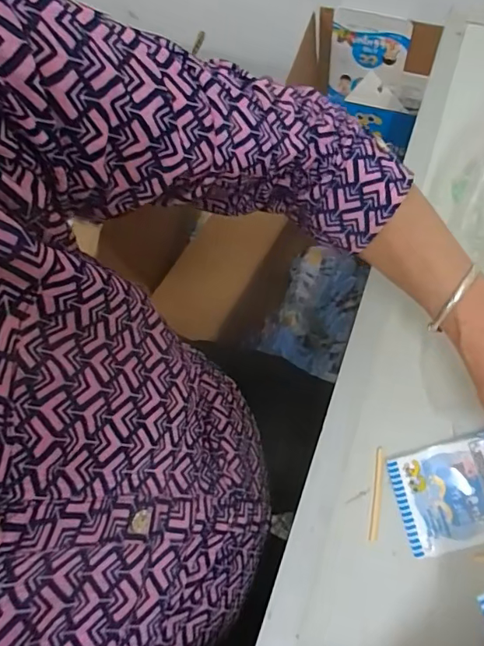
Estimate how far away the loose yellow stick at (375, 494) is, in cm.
35.2
